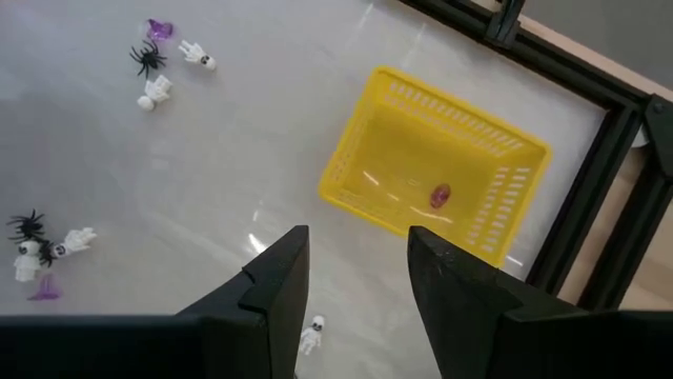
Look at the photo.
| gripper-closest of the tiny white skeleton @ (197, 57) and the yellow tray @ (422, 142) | the yellow tray |
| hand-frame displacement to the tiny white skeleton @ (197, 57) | left: 13.4 cm, up: 5.9 cm and forward: 23.0 cm |
